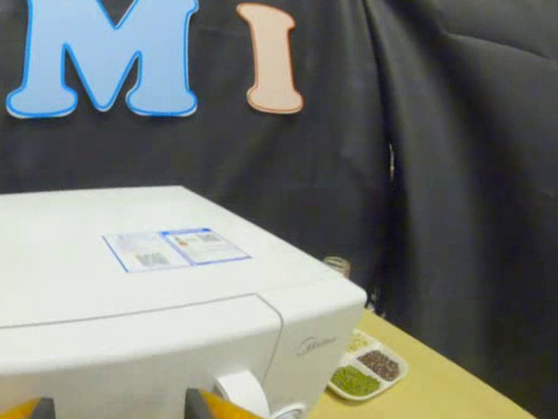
From the viewpoint, the surface at (369,62) is farther than the microwave oven located at (22,339) by approximately 93.3 centimeters.
Taking depth into account, the surface at (200,258) and the microwave oven located at (22,339) are 13.9 centimeters apart.
Measured in 3D, the distance from the surface at (369,62) to the surface at (52,280) is 112.8 centimeters.
The surface at (168,38) appears at a camera distance of 62.9 centimeters.
In this image, the depth of the surface at (263,239) is roughly 31.3 centimeters.
The surface at (200,258) lies at roughly 24.7 centimeters from the camera.
The image puts the surface at (138,347) at a depth of 14.5 centimeters.
